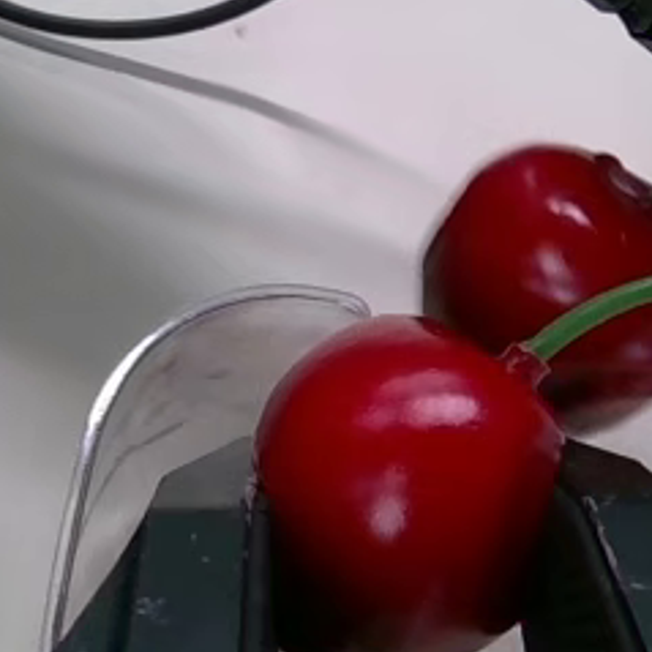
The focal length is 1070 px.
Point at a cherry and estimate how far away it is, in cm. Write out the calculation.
Location: (405, 448)
Opposite edges: (268, 497), (549, 497)
Span in the image = 549 - 268 = 281 px
Real span ≈ 2.2 cm
Distance = focal length * real span / span in the image = 1070 * 2.2 / 281 = 8.4 cm
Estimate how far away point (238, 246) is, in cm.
29.4
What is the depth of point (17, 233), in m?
0.28
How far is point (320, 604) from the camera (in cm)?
8.3
